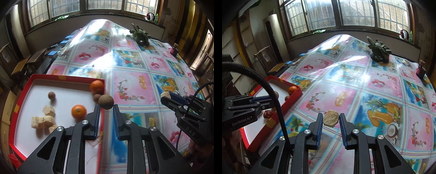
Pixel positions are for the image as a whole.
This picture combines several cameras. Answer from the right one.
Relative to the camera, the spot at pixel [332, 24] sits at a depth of 1.11 m.
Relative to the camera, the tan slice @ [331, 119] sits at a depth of 0.11 m.
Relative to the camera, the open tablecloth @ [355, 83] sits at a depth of 0.25 m.
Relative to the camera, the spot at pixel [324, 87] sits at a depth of 0.26 m.
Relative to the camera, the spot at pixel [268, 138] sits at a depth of 0.16 m.
